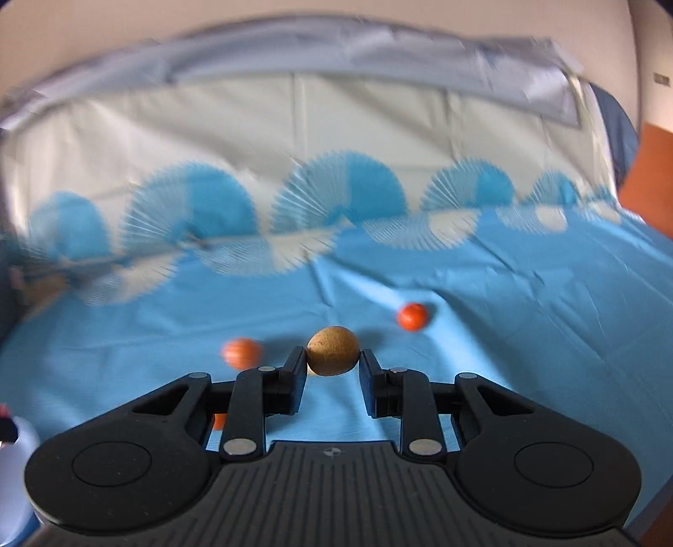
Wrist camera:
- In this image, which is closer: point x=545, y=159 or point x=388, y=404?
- point x=388, y=404
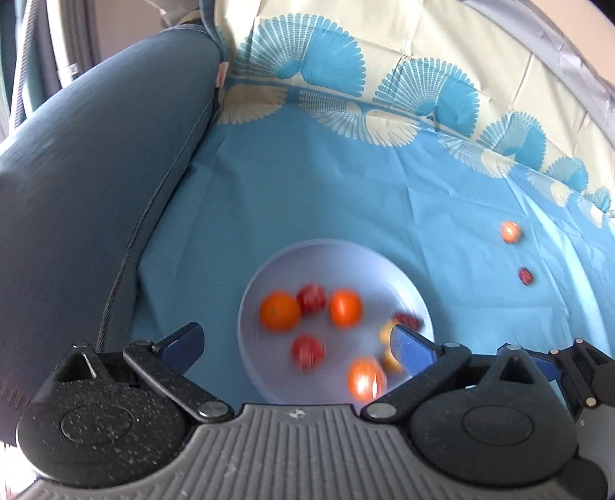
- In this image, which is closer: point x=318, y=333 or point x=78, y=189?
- point x=78, y=189
